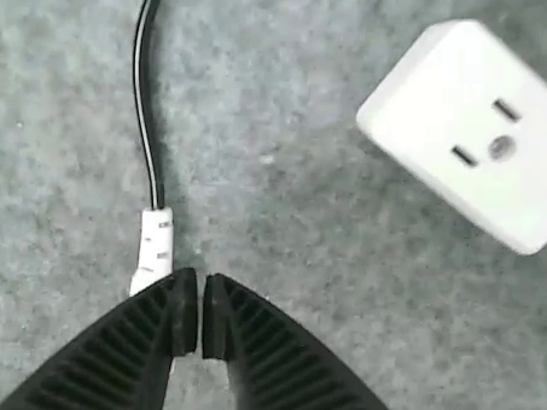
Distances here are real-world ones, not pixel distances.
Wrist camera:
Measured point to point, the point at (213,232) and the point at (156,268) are 1.7 centimetres apart.
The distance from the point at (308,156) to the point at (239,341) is 5.0 centimetres.
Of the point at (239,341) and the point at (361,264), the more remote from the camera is the point at (361,264).
